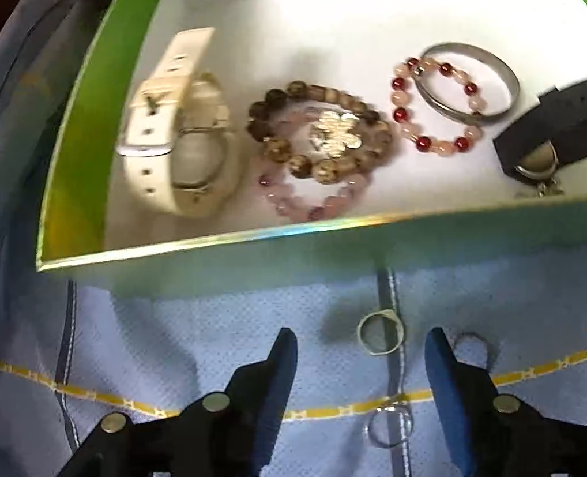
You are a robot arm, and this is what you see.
How much distance separates the camera from the spot at pixel (85, 419) (centimeters)? About 14.7 centimeters.
Quick sanity check: the spot at pixel (471, 453) more than 2.9 centimeters out from the camera? (yes/no) Yes.
Say the depth of the spot at pixel (230, 317). Give it in centimeters. About 14.9 centimeters.
how far away is the spot at pixel (492, 323) from the camera in this shot
Give it in centimeters. About 12.9 centimeters.
I'm trying to figure out how much farther back the spot at pixel (424, 160) is than the spot at pixel (341, 413). Any idea (centimeters)? About 2.3 centimeters.
Please report the distance between the lens and the spot at pixel (566, 288). Give it in centimeters. About 12.6 centimeters.
need distance the spot at pixel (85, 419) to the spot at pixel (230, 317)
Give it in centimeters. About 10.6 centimeters.
